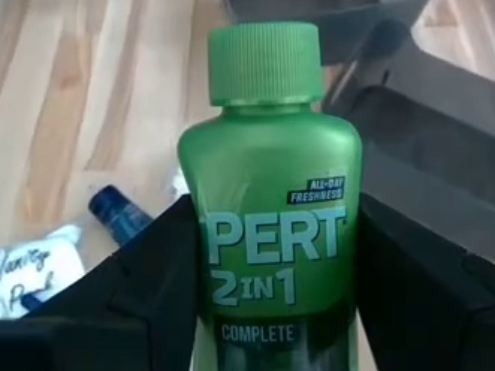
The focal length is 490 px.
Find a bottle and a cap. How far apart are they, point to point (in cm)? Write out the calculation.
Bottle: at (271, 157), depth ≈ 8.8 cm
Cap: at (263, 53), depth ≈ 9.0 cm
Difference across the image ≈ 1.9 cm
Depth difference = 9.0 − 8.8 = 0.2 cm
Total distance = √(difference across the image² + depth difference²) = √(1.9² + 0.2²) = 1.9 cm
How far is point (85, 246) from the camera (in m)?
0.396
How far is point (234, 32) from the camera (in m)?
0.092
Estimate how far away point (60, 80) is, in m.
0.490
